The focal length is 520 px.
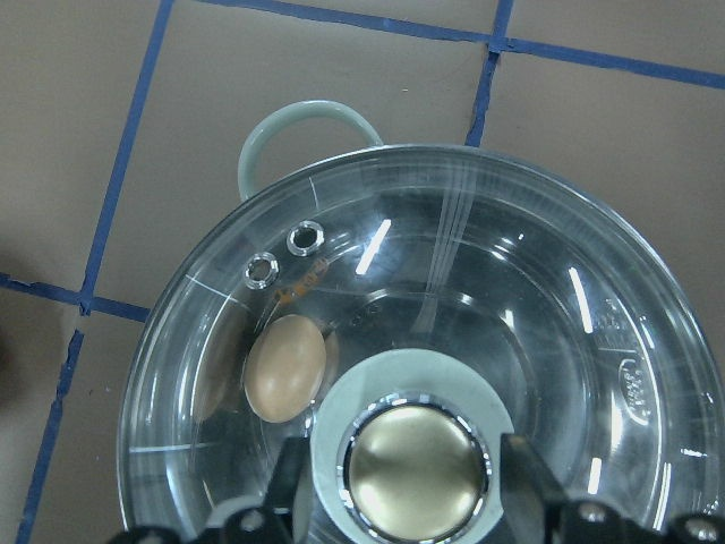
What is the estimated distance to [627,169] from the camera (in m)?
0.37

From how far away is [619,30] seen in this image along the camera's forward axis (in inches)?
14.91

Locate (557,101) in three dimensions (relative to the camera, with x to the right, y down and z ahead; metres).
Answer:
(0.136, -0.120, 0.376)

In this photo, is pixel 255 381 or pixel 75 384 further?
pixel 75 384

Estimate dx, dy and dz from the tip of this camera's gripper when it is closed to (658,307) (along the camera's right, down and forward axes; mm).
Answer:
(106, -44, 51)

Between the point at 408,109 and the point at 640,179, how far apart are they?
0.560ft

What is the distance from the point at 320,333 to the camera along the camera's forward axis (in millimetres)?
301

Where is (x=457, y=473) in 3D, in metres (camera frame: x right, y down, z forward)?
(0.026, 0.061, 0.156)

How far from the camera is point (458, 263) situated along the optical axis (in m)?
0.28

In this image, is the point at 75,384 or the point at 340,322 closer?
the point at 340,322

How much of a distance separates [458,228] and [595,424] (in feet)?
0.38

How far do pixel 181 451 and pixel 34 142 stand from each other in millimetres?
309

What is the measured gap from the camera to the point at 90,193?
0.40 meters

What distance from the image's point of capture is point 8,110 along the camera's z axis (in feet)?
1.35

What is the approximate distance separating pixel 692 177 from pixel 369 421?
1.042 ft

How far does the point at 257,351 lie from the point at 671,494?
0.654 ft

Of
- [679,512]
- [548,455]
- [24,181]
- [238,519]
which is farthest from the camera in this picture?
[24,181]

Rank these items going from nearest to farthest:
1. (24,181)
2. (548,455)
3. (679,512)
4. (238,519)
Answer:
1. (238,519)
2. (679,512)
3. (548,455)
4. (24,181)

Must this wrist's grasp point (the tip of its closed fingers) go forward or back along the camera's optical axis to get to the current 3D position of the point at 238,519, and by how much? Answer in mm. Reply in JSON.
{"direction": "back", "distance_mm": 50}

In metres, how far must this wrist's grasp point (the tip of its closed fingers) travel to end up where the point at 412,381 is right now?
0.03

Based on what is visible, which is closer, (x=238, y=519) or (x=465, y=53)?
(x=238, y=519)

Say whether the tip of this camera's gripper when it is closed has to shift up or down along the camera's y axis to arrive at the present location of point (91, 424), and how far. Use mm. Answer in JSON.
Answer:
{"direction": "down", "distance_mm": 52}

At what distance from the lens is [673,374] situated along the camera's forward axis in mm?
210

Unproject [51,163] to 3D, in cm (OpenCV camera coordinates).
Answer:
(-24.6, -8.1, 40.4)

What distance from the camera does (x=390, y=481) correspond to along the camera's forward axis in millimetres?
155

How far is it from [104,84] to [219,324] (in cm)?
26.8

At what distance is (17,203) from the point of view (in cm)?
40.2
